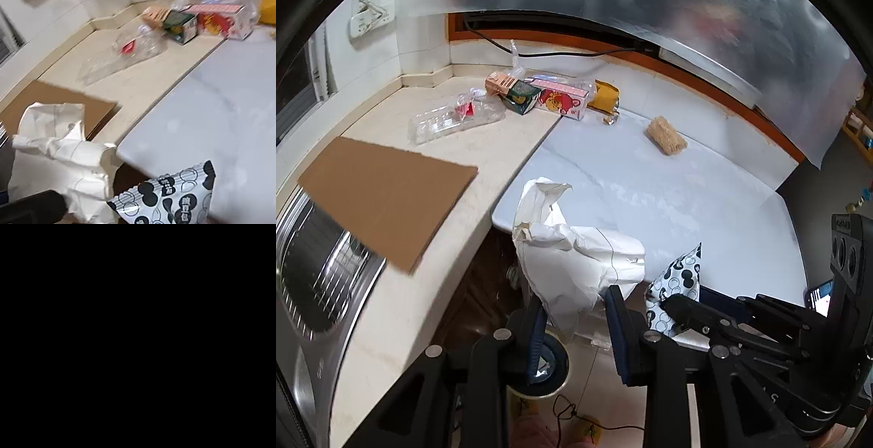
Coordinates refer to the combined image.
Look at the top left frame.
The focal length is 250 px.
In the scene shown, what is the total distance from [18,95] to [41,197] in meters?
0.67

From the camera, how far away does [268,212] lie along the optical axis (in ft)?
0.54

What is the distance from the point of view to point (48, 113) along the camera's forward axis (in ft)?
0.55

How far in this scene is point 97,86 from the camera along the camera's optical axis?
46.3 centimetres

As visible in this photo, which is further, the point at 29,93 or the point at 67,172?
the point at 29,93

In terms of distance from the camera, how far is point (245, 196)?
186 mm

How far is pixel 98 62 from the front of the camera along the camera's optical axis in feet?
1.81

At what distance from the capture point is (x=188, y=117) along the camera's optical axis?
28.8 cm

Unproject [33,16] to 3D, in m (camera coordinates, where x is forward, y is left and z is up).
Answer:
(0.683, 0.329, 0.307)

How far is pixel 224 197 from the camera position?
19.5 cm

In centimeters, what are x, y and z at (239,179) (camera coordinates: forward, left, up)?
(20.0, -8.9, -5.8)

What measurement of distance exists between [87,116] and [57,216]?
0.859 feet

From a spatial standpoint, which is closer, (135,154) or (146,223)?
(146,223)

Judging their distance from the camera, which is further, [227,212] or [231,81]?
[231,81]

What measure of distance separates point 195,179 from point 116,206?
41 mm

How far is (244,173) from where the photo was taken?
0.20 meters

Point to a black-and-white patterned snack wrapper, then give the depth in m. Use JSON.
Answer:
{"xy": [177, 205], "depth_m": 0.104}

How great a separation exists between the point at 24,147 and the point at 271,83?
0.27 metres
